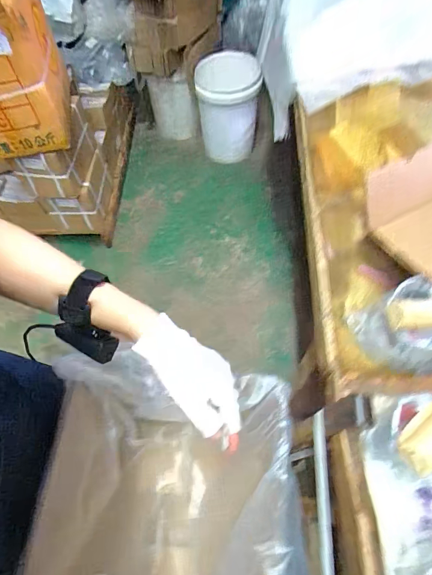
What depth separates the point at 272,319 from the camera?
4.665ft

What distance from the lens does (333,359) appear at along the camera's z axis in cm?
50.0

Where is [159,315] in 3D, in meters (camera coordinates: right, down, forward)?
(-0.061, 0.033, 0.361)

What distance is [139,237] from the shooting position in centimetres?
169.7

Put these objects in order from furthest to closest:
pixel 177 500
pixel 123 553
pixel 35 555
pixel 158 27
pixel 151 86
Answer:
pixel 151 86, pixel 158 27, pixel 177 500, pixel 123 553, pixel 35 555

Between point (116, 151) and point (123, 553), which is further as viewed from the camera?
point (116, 151)

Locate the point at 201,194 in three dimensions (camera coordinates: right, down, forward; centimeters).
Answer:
(-7.8, -43.5, 179.4)

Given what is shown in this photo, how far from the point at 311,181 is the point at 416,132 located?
266mm

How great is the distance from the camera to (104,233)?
157.8cm

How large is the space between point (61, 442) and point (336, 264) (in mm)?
513

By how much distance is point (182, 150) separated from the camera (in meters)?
1.97

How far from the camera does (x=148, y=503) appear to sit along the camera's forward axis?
2.171 ft

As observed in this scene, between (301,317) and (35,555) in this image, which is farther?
(301,317)

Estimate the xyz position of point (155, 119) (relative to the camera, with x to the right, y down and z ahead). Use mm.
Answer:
(-324, -850, 1964)

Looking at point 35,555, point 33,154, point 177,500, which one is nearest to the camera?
point 35,555

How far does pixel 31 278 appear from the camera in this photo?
35.4 cm

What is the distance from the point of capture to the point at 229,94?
1636 millimetres

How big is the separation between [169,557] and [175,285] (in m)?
1.07

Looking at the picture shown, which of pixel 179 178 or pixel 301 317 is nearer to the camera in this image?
pixel 301 317

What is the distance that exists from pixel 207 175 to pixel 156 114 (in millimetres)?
430

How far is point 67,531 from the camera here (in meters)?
0.45

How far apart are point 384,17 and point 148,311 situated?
1400 millimetres

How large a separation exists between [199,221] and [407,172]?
3.891ft
